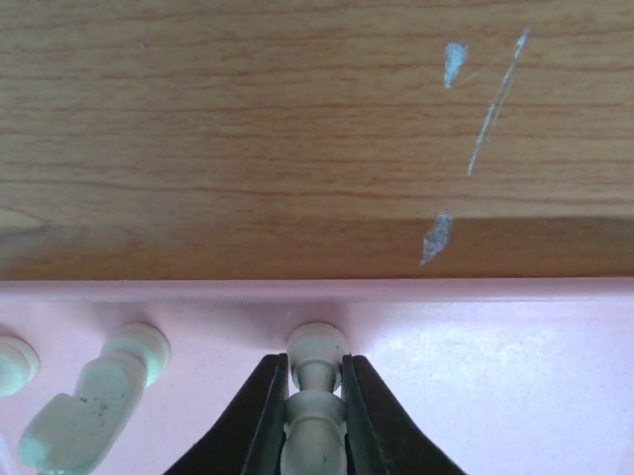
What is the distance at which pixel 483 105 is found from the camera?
0.267 feet

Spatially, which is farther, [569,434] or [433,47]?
[569,434]

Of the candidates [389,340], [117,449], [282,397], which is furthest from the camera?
[117,449]

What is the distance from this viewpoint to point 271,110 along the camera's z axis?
0.085 metres

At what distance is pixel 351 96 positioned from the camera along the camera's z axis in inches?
3.27

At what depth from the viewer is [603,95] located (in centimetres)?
7.9

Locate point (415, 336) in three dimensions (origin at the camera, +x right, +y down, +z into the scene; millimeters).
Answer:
(26, 25, 100)

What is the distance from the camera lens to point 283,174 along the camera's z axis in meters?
0.090

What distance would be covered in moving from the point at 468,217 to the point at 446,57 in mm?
35

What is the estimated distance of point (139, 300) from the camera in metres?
0.091

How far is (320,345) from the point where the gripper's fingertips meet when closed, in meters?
0.008

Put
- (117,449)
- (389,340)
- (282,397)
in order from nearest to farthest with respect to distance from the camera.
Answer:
(282,397)
(389,340)
(117,449)

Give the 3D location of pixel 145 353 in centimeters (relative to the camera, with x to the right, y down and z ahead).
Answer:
(-4.3, 2.9, 9.9)

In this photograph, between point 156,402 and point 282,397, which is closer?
point 282,397

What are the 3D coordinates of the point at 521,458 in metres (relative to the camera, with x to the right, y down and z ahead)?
(0.061, 0.064, 0.112)

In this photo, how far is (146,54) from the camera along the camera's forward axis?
0.272ft

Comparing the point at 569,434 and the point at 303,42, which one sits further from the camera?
the point at 569,434

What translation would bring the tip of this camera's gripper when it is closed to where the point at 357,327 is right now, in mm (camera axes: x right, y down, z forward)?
(11, -12, 5)

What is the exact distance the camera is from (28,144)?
0.092 meters

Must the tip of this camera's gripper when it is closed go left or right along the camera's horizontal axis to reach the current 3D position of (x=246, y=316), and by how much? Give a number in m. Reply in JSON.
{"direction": "left", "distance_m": 0.018}

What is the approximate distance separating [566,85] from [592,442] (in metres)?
0.097

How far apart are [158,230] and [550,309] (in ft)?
0.326

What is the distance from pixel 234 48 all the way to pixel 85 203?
53mm

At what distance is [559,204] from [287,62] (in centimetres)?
6.8

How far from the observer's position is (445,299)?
91 millimetres

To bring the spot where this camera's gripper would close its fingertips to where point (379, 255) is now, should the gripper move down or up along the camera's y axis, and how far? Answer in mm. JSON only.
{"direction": "up", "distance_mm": 30}

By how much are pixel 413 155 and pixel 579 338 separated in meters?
0.063
